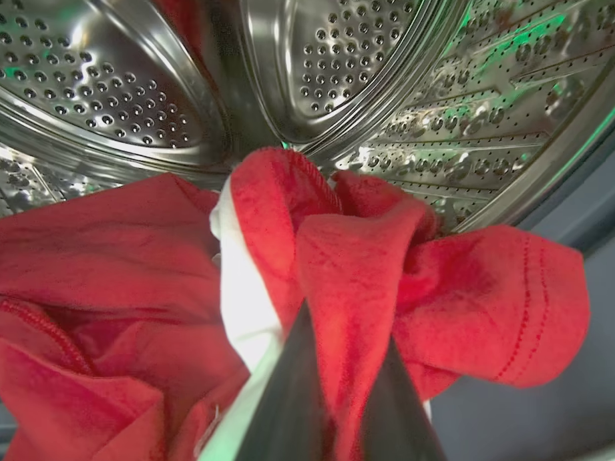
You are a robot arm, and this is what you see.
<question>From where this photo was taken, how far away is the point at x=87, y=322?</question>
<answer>About 17.0 centimeters.</answer>
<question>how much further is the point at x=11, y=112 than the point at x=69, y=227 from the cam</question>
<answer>About 7.3 centimeters.</answer>
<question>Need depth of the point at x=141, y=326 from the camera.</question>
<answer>About 16.1 centimeters.</answer>
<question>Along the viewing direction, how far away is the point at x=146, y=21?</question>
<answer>About 26.9 centimeters.</answer>
